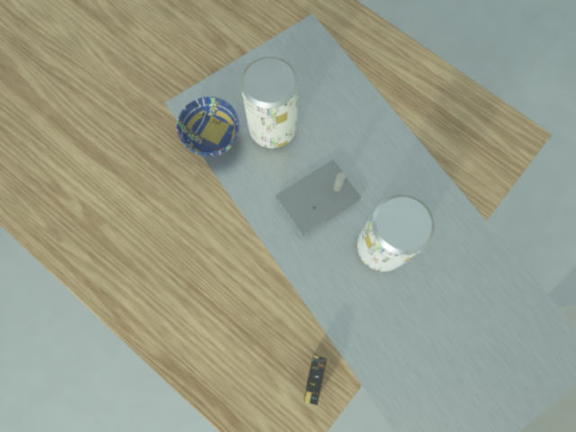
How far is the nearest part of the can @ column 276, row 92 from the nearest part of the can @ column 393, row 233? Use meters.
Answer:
0.155
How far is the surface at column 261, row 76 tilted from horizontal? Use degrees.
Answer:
0
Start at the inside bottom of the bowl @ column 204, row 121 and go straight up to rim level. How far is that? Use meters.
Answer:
0.033
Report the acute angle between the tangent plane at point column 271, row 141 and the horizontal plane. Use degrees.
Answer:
90
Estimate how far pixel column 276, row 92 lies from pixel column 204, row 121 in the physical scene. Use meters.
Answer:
0.159
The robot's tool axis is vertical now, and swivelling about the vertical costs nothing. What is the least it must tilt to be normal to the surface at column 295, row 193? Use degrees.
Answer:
0
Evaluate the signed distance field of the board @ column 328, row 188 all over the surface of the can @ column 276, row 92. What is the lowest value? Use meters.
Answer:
0.056
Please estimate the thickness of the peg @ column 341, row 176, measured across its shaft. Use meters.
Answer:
0.011
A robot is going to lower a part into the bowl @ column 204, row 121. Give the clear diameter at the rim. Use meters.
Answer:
0.079
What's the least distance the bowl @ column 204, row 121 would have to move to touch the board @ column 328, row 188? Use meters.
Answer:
0.087
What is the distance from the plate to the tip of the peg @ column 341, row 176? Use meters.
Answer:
0.043
